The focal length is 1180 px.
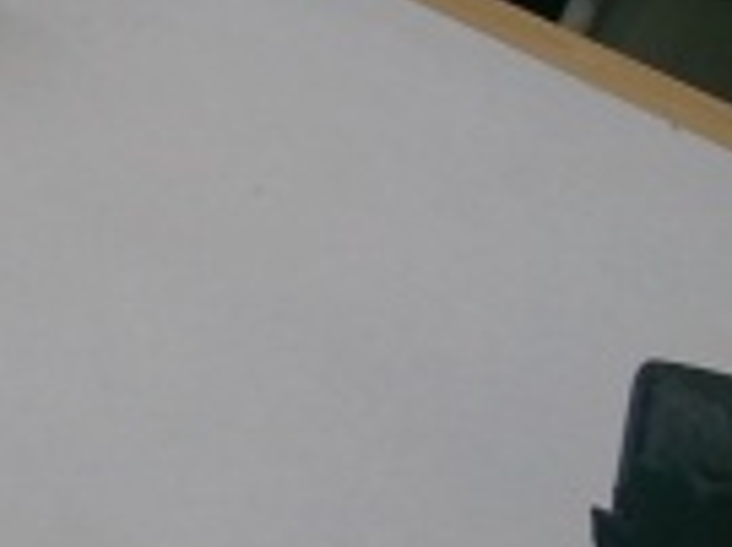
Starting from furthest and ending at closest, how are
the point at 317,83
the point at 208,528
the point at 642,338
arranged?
the point at 317,83, the point at 642,338, the point at 208,528

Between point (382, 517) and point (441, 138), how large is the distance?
6.18 inches

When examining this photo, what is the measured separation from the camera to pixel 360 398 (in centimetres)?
24.3

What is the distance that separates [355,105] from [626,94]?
16.6 cm

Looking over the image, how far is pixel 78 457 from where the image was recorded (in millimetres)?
199

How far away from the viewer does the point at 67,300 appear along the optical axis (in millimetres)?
232

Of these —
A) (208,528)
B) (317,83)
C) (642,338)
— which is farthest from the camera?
(317,83)

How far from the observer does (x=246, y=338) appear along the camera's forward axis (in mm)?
243

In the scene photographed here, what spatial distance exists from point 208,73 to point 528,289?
10.6 centimetres

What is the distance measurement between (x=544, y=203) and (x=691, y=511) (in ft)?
0.82

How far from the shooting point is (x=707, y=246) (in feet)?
1.16

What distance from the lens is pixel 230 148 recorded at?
0.30m

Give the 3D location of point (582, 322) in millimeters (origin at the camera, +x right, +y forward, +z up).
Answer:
(48, 296, -12)

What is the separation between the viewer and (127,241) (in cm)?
25.5

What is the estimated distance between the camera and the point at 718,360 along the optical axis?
1.001 ft

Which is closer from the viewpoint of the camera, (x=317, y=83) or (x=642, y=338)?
(x=642, y=338)

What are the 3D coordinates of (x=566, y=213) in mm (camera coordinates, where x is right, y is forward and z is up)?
(51, 339, 15)

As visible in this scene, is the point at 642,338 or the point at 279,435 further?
the point at 642,338

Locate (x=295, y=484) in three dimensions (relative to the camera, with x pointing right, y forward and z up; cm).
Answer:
(-1.3, 21.5, -3.8)

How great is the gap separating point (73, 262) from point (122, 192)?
33 millimetres

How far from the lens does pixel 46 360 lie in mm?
215

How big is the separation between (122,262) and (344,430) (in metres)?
0.06
